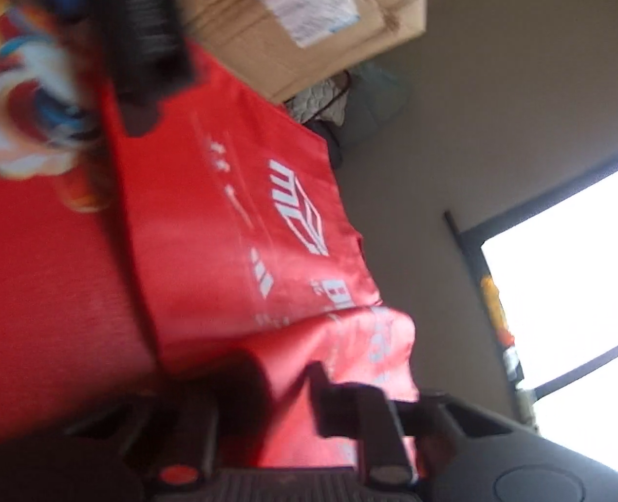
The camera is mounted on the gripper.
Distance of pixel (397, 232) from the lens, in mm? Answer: 1230mm from the camera.
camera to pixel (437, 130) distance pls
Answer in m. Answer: About 1.19m.
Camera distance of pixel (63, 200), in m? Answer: 0.10m or so.
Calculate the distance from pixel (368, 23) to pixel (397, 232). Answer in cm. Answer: 93cm or so.
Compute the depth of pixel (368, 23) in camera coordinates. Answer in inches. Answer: Roughly 14in from the viewpoint.
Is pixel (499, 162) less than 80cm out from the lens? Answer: no
